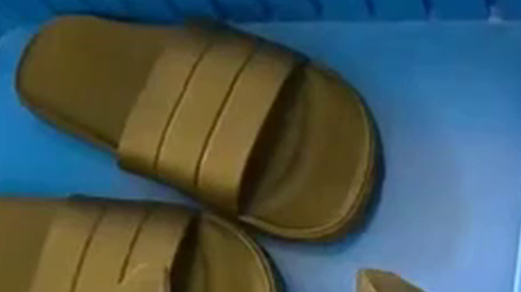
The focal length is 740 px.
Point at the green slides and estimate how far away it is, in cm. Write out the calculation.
Location: (202, 127)
Edge pixels: (170, 186), (242, 32)
Size in the image = sqrt((242 - 170)**2 + (186 - 32)**2) = 170 px
Real size ~ 9.8 cm
Depth = focal length * real size / size in the image = 740 * 9.8 / 170 = 42.7 cm
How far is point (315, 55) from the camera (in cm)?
43.1
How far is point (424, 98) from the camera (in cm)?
39.5
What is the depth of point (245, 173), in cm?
38.7
